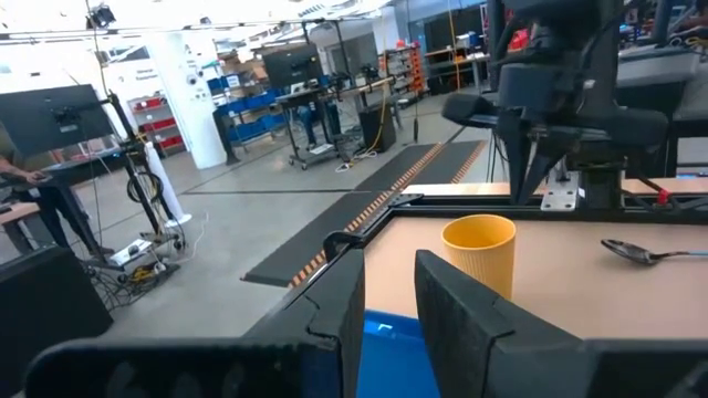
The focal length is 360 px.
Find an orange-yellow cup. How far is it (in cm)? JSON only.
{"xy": [480, 233], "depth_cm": 44.0}
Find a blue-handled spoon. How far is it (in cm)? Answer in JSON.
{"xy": [635, 253], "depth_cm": 45.5}
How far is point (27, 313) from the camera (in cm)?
186.6
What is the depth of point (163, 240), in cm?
312.6
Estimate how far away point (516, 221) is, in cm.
62.7
